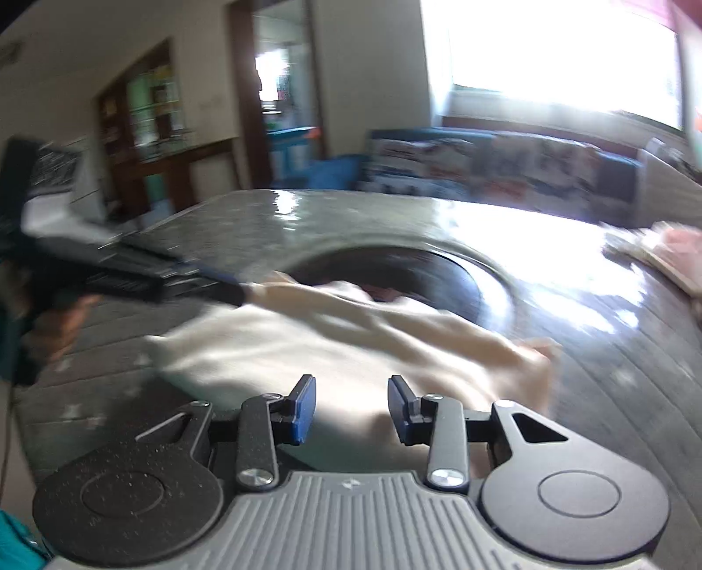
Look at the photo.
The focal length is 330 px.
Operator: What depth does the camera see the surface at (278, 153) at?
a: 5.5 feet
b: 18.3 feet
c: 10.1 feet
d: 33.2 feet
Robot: c
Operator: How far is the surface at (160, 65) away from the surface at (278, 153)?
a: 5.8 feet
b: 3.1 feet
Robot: a
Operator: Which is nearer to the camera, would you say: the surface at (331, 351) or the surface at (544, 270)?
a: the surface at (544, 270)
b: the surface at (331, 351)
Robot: b
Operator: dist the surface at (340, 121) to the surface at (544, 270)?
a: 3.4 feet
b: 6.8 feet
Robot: b
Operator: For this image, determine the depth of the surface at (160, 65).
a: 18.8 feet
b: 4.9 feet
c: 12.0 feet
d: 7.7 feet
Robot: d
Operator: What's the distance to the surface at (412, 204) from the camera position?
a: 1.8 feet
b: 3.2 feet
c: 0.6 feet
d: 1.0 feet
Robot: a
